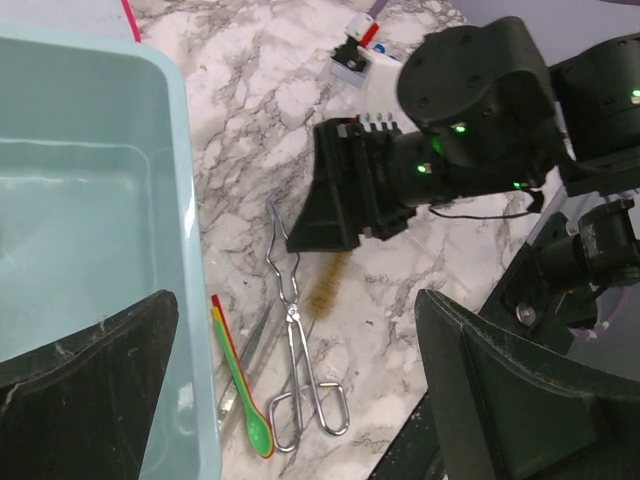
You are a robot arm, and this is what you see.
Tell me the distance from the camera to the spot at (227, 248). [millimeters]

414 mm

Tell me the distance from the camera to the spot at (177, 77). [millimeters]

288 mm

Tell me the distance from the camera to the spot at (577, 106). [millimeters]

247 mm

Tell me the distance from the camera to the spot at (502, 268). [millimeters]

552 mm

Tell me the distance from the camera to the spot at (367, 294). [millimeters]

460 mm

